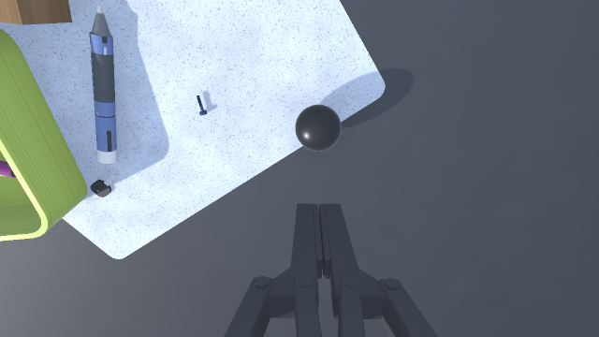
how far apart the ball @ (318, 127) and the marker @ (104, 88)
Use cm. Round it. Approximately 20 cm.
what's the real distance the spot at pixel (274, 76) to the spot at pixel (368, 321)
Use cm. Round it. Approximately 36 cm.
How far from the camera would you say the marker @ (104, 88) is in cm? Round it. Approximately 28 cm.
